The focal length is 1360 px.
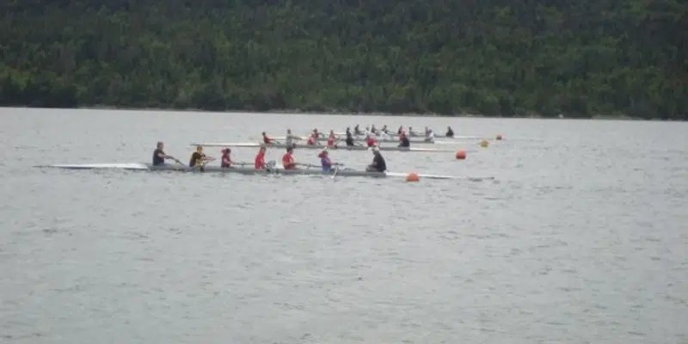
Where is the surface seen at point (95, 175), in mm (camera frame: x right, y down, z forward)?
(-9440, 114, 51500)

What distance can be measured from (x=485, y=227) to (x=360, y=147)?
31.1m

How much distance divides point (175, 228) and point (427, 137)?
143 feet

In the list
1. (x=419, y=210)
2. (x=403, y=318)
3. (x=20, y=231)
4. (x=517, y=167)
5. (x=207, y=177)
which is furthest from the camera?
(x=517, y=167)

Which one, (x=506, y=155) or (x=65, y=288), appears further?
(x=506, y=155)

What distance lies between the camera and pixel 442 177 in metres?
52.1

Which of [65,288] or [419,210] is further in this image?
[419,210]

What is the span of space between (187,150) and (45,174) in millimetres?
20932

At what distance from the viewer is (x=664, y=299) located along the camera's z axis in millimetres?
26203

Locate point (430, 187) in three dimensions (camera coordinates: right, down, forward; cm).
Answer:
(317, 58, 4988)

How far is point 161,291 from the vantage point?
1002 inches

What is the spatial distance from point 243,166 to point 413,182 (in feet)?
21.1

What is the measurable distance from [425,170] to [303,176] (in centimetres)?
1005

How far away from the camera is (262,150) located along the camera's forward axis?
160 ft

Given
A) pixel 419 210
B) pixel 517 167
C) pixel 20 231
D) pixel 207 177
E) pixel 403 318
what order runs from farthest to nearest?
pixel 517 167 → pixel 207 177 → pixel 419 210 → pixel 20 231 → pixel 403 318

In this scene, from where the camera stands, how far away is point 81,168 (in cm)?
5375

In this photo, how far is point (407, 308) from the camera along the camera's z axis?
24609mm

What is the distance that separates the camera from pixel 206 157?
162 feet

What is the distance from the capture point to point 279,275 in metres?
27.6

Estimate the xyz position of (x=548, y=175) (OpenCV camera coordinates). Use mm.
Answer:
(9112, 173, 60594)

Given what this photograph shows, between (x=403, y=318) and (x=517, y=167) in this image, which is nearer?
(x=403, y=318)

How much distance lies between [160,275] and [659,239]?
14827mm

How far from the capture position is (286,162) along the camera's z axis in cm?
4878
